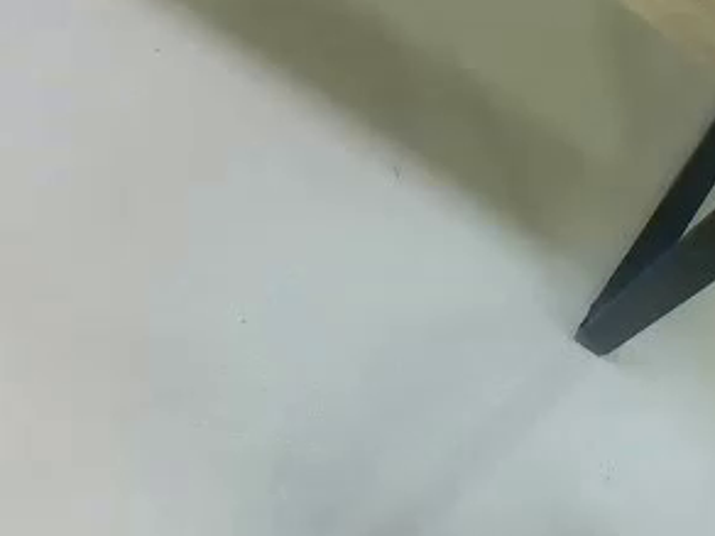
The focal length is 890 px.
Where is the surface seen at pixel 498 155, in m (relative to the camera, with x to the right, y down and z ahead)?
(0.043, -0.036, 0.272)

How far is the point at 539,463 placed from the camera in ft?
0.806

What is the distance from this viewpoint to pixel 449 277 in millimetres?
262

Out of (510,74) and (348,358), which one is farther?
(510,74)

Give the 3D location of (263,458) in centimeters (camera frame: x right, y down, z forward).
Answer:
(-2.8, 5.4, 24.9)

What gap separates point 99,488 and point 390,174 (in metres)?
0.129

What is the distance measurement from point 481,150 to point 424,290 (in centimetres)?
4.9

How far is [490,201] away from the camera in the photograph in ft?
0.880

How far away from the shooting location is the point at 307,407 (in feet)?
0.830

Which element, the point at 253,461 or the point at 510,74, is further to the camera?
the point at 510,74

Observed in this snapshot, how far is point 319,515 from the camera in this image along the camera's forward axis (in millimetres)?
244

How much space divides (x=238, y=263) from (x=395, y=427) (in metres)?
0.068

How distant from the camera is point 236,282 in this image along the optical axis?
0.264 m

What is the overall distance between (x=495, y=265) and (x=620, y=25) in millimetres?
98

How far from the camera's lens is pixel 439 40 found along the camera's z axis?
285 millimetres

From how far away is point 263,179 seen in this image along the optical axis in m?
0.273

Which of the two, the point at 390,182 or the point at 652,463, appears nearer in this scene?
the point at 652,463

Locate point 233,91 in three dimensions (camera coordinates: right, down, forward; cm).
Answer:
(-4.1, -5.7, 28.2)

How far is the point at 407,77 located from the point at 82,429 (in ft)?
0.489

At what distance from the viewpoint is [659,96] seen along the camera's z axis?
27.7 cm

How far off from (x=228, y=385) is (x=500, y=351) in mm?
81
